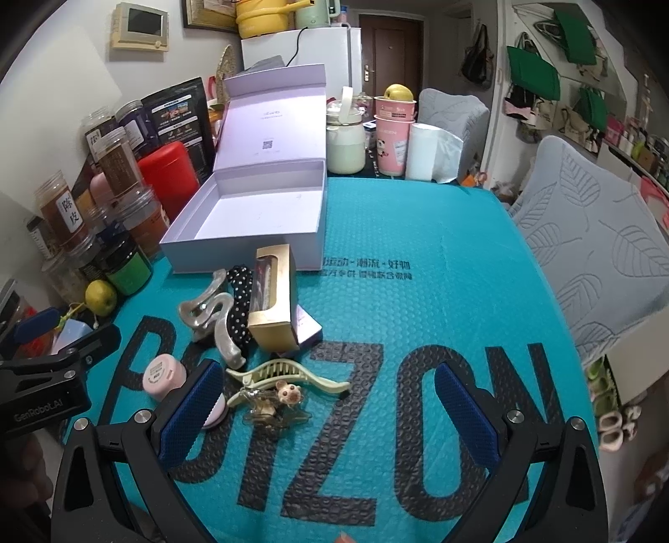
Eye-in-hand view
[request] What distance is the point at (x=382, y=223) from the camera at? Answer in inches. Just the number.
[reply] 15.2
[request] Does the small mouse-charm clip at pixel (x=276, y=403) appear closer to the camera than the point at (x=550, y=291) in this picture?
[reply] Yes.
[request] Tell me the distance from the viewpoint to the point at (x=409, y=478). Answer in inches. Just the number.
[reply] 6.2
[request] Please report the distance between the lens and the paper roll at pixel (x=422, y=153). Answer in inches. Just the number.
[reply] 17.8
